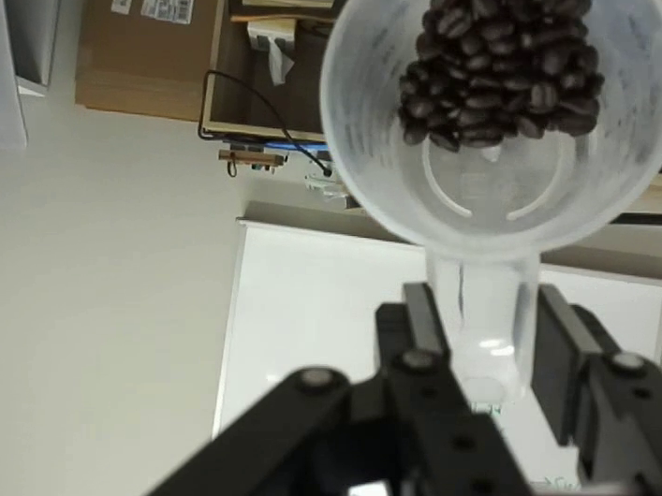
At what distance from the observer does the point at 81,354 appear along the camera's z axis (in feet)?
6.82

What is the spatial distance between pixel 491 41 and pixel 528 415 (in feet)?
5.73

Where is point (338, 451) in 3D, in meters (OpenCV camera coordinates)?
(0.001, 0.035, 0.118)

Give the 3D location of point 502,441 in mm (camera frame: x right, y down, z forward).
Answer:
(25, 28, 97)

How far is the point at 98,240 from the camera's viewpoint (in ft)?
6.76

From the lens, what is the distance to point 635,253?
5.731 ft

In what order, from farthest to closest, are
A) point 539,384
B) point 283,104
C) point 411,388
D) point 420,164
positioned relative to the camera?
1. point 283,104
2. point 420,164
3. point 539,384
4. point 411,388

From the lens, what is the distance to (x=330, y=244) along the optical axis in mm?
1945

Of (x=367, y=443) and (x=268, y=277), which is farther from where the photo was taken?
(x=268, y=277)

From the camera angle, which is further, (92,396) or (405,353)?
(92,396)

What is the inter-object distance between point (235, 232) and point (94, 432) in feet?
2.44

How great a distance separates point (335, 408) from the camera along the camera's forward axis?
0.11 metres

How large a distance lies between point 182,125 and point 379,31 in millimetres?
1921

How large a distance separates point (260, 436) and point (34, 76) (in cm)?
189.7

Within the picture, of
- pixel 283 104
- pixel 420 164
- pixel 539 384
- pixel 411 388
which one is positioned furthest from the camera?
pixel 283 104

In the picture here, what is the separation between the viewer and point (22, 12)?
178.0 cm

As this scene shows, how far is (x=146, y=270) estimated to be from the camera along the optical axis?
2043 mm

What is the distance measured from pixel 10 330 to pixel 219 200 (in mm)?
762

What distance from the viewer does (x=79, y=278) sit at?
2.07m

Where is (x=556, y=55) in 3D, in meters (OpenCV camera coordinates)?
(0.053, -0.046, 0.161)

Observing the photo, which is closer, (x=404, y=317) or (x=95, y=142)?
(x=404, y=317)

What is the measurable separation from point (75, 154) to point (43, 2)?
1.476 feet

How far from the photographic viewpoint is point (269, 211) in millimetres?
1985
